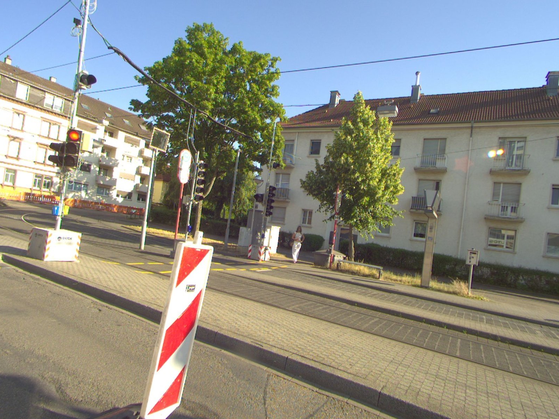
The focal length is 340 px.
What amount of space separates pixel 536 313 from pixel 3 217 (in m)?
23.8

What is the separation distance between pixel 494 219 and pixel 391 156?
1053cm

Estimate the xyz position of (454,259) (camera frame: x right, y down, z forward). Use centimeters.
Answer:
(1000, 279, 1988)

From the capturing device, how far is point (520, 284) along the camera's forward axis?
18320mm

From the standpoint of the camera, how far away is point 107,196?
5120 centimetres

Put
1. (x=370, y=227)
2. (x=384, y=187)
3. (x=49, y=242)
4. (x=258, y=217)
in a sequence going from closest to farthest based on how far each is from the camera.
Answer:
(x=49, y=242) → (x=384, y=187) → (x=370, y=227) → (x=258, y=217)

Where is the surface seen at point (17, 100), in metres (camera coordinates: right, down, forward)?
(-31.08, -12.53, 40.78)

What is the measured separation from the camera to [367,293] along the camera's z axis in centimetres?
1066

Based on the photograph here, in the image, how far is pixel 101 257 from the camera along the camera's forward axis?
9977 mm

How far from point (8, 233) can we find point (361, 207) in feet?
44.7

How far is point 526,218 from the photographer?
862 inches

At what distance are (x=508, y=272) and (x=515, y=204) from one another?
5926mm

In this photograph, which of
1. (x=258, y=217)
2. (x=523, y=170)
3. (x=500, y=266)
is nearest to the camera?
(x=258, y=217)

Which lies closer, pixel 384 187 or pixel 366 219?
pixel 384 187

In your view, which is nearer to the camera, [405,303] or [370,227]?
[405,303]

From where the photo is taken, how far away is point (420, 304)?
985cm

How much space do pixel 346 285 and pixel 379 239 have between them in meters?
15.2

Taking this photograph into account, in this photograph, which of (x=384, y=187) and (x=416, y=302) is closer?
(x=416, y=302)

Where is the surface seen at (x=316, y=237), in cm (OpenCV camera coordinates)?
(280, 207, 2618)

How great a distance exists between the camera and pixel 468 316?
367 inches

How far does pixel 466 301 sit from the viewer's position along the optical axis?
1121 cm

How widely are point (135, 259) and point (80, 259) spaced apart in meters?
2.17

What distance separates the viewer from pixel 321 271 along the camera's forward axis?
14013 mm
